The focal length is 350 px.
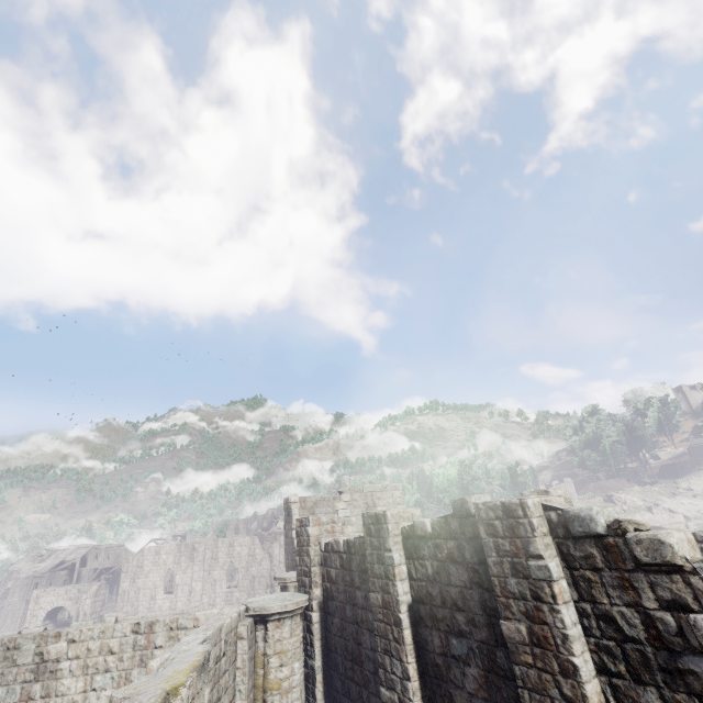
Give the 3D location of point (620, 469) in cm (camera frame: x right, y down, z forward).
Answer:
(5998, 2637, 7850)

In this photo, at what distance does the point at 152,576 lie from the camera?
1801 inches

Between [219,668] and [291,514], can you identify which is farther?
[291,514]

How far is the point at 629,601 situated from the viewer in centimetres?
543

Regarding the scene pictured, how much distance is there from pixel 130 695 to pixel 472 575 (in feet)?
23.0

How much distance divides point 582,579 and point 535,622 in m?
1.12

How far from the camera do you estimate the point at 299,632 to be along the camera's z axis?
1197cm

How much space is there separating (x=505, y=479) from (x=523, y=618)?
64.1 meters

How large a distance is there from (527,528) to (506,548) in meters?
0.64

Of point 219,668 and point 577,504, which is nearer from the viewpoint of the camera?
point 219,668

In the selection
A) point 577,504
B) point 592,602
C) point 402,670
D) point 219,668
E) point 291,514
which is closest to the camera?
point 592,602

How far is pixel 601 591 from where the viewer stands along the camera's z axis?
5746 millimetres

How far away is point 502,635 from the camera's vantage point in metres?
6.95

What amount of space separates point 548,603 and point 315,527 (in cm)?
920

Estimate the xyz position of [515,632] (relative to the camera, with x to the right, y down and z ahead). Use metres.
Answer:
(2.97, 5.07, 6.36)

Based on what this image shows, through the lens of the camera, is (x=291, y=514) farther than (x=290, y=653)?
Yes

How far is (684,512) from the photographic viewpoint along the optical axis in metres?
50.7

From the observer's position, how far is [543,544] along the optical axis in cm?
628

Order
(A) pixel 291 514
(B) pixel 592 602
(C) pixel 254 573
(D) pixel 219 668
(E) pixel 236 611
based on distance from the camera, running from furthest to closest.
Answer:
(C) pixel 254 573
(A) pixel 291 514
(E) pixel 236 611
(D) pixel 219 668
(B) pixel 592 602

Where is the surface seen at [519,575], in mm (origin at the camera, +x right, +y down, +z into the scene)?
(3094, 4129, 6492)

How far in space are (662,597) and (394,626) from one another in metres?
6.07

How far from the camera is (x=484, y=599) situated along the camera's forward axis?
7.38 metres

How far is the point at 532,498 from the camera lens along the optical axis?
6.68 metres
